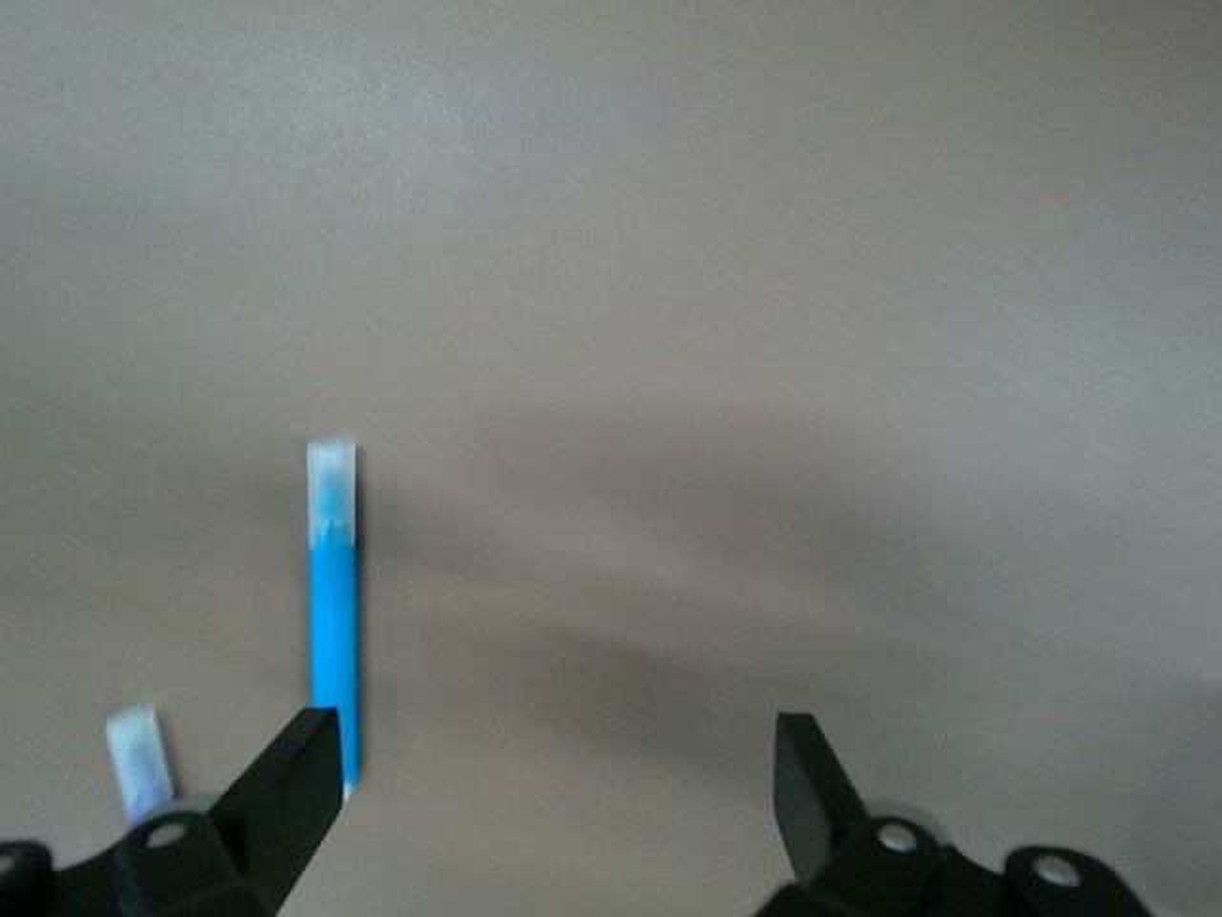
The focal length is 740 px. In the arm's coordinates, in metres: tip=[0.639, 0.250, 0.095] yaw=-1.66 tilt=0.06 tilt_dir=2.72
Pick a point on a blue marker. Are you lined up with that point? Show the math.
Blue marker: pixel (329, 459)
Where the gripper would land: (587, 581)
Error right in the image ≈ -0.086 m
Error up in the image ≈ 0.045 m
Image right, in the arm's axes = (cos(yaw), sin(yaw)) = (cos(-1.66), sin(-1.66)) = (-0.089, -0.996)
Image up, in the arm's axes = (-sin(yaw), cos(yaw)) = (0.996, -0.089)
Move = error right × image right + error up × image up = -0.086 × (-0.089, -0.996) + 0.045 × (0.996, -0.089) = (0.052, 0.082) m
New position = tip + move = (0.639, 0.250) + (0.052, 0.082) = (0.691, 0.332) m
Length of the move = √(0.052² + 0.082²) = 0.097 m
Lined up (within 0.02 m)? 0.097 ≥ 0.02, so no
